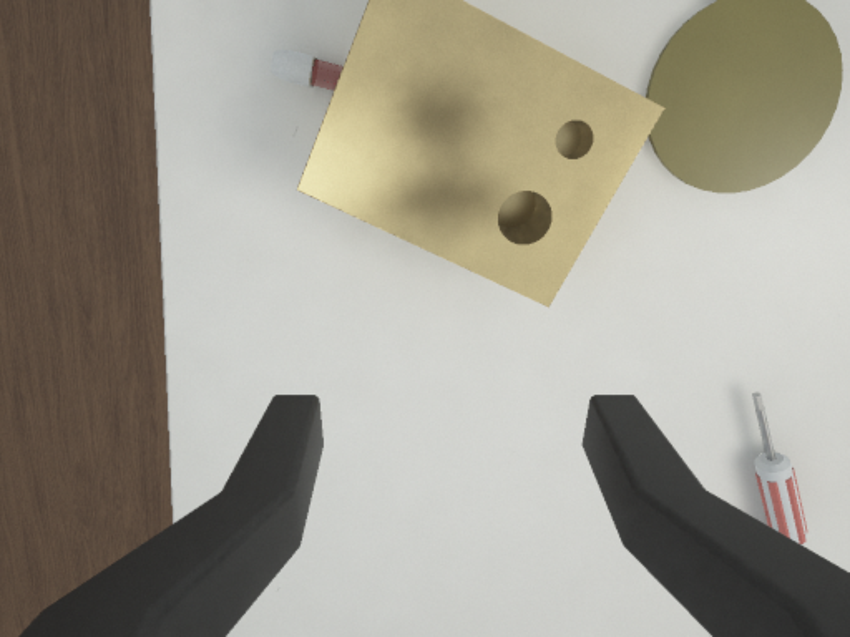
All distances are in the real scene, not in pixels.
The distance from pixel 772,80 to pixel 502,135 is 0.147 metres.
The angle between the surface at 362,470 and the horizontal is 0 deg.
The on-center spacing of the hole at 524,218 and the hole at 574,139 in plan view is 0.037 metres.
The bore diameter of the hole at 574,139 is 0.015 metres.
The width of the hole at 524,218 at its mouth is 0.023 metres.
